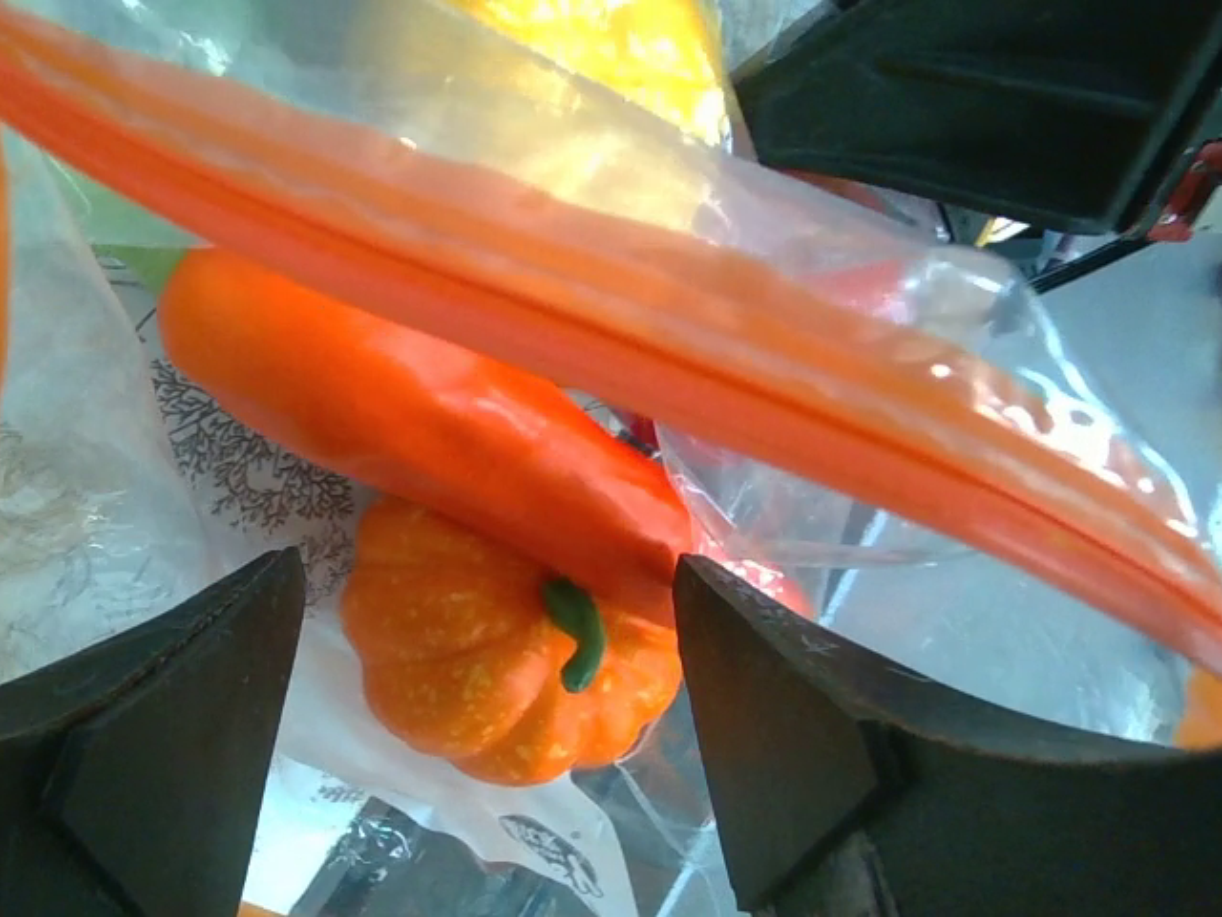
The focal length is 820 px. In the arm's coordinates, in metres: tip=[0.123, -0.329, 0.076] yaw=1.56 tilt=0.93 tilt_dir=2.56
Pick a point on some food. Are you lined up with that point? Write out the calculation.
Food: pixel (518, 698)
Where the gripper would land if it went straight down: (423, 548)
Error right in the picture ≈ 0.013 m
Error up in the picture ≈ -0.030 m
Picture right, in the arm's axes = (cos(yaw), sin(yaw)) = (cos(1.56), sin(1.56)) = (0.011, 1.000)
Picture up, in the arm's axes = (-sin(yaw), cos(yaw)) = (-1.000, 0.011)
Move = error right × picture right + error up × picture up = 0.013 × (0.011, 1.000) + (-0.030) × (-1.000, 0.011) = (0.030, 0.013) m
New position = tip + move = (0.123, -0.329) + (0.030, 0.013) = (0.153, -0.316) m
Distance to move = √(0.030² + 0.013²) = 0.033 m
Lined up (within 0.02 m)? 0.033 ≥ 0.02, so no
